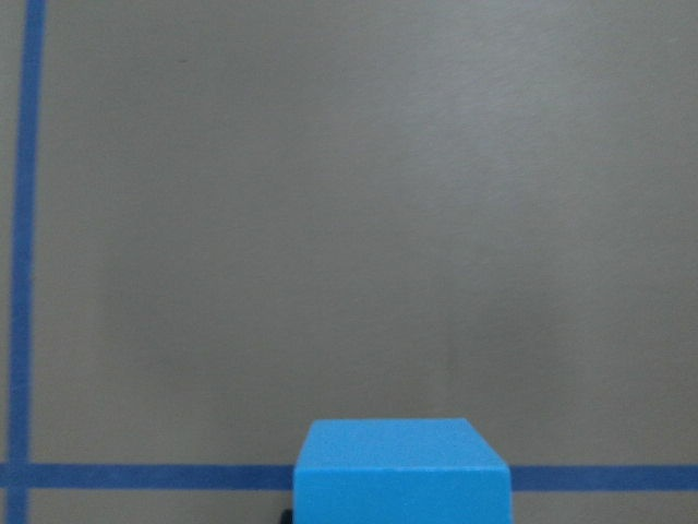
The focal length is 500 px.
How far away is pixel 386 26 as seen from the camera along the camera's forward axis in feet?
0.751

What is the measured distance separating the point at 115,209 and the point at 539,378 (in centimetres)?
19.4

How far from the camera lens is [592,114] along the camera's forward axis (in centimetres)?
21.8

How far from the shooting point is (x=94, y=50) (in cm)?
23.5

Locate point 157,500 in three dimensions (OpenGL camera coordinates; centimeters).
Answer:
(-7.7, -9.7, -20.3)

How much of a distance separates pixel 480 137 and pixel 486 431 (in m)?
0.123

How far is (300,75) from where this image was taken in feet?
0.746

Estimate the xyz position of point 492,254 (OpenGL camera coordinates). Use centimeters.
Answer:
(6.0, 0.2, -21.1)

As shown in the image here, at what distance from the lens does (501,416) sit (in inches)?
7.89

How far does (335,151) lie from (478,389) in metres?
0.117

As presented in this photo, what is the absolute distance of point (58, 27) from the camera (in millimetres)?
237

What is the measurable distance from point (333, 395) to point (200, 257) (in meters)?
0.082

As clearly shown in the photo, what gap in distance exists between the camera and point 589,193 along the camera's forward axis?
21.2 centimetres

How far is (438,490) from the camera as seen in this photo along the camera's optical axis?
4.54 inches

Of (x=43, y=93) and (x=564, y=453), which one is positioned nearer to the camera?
(x=564, y=453)

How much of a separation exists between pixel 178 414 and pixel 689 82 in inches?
10.25

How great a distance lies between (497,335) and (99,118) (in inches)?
7.89

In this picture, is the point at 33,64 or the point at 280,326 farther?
the point at 33,64

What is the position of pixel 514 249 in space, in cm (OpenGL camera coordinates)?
(6.9, 0.4, -21.0)

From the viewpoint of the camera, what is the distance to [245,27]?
0.232 m

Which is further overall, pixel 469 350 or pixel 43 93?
pixel 43 93
